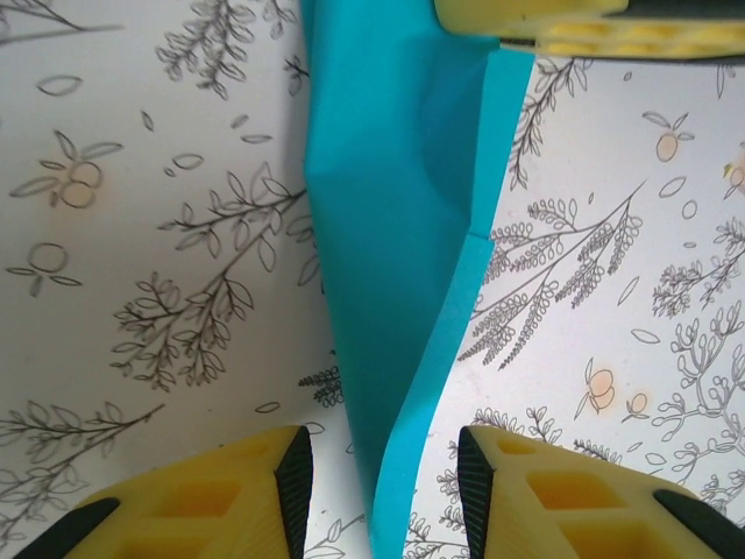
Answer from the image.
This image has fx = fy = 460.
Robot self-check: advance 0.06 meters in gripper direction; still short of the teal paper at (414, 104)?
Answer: no
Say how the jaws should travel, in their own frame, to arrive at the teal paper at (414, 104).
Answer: 0.007 meters right, 0.063 meters up, 0.037 meters forward
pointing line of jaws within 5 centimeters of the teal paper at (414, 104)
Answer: no
